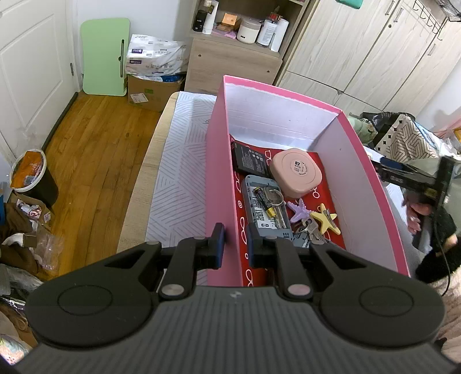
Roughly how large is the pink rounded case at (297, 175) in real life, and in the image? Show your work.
Physical size ≈ 7.5 cm
Edge pixels: (282, 150), (308, 193)
Size in the image = √((308 - 282)² + (193 - 150)²) = 50 px
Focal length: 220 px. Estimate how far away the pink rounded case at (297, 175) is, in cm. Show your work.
Distance = focal length · physical size / size in the image = 220 · 7.5 / 50 = 33.0 cm
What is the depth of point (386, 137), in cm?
85.2
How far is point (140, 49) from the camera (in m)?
0.937
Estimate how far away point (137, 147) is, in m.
1.134
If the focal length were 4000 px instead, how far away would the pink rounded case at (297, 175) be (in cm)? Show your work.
Distance = focal length · physical size / size in the image = 4000 · 7.5 / 50 = 600.0 cm
